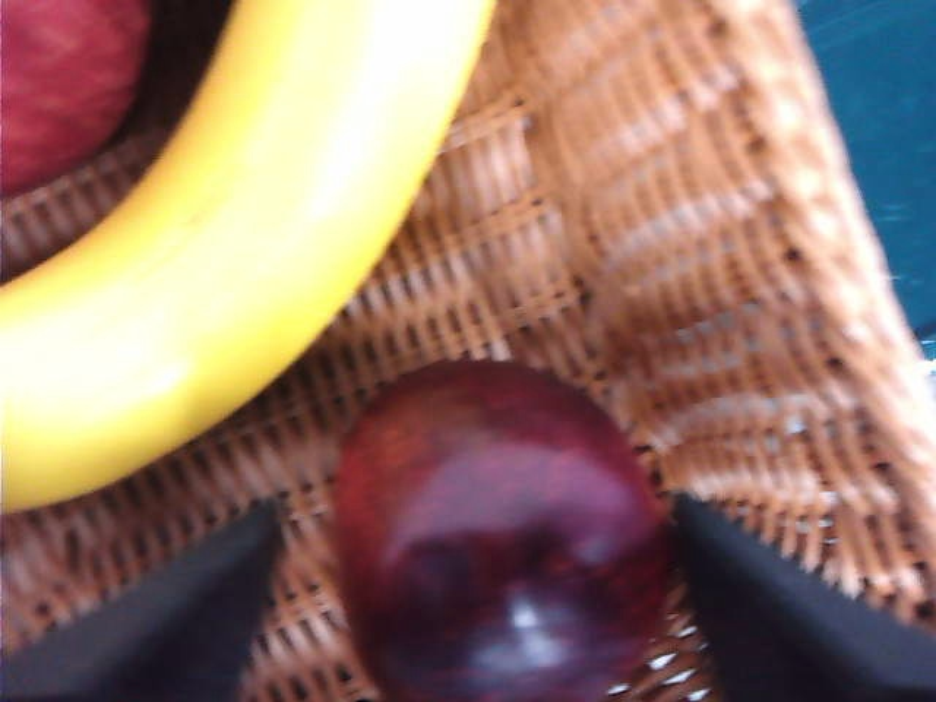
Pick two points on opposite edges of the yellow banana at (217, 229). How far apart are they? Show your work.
Actual size ≈ 4.2 cm
Edges: (148, 171), (329, 322)
Size in pixels = √((329 - 148)² + (322 - 171)²) = 236 px
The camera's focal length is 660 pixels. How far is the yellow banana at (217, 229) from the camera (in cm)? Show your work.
Distance = focal length · actual size / size in pixels = 660 · 4.2 / 236 = 11.7 cm
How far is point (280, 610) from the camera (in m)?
0.15
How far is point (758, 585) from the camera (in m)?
0.09
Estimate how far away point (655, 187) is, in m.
0.13
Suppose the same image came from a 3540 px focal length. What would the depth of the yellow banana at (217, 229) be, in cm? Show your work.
Distance = focal length · actual size / size in pixels = 3540 · 4.2 / 236 = 63.0 cm
